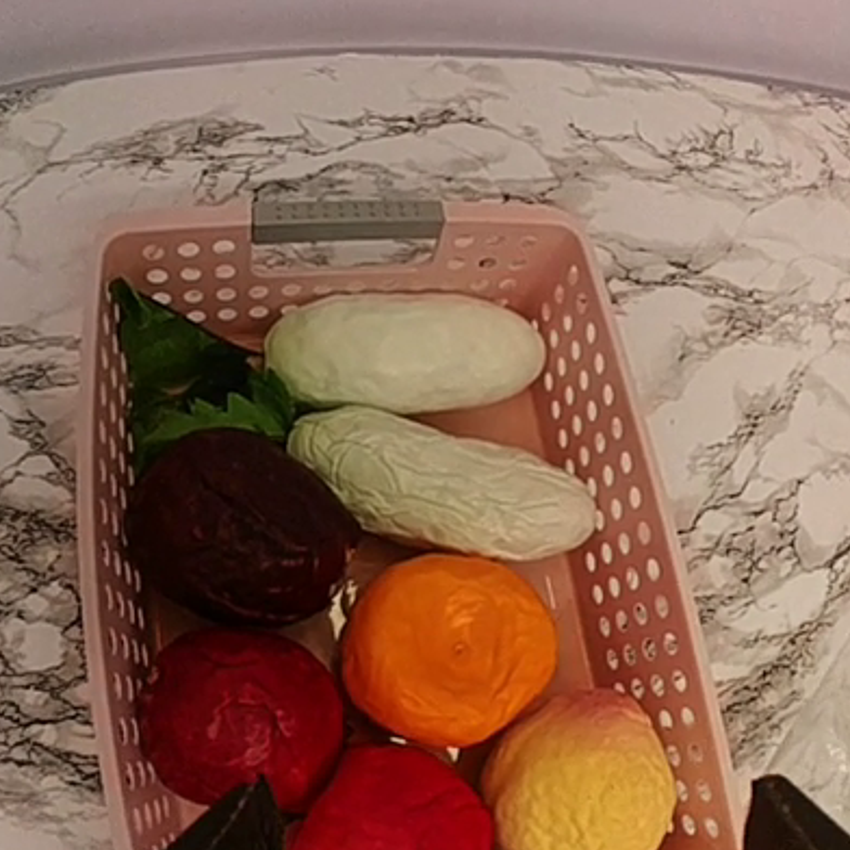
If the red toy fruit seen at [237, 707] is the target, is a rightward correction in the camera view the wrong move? Yes
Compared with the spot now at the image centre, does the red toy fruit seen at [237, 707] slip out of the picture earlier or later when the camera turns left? Later
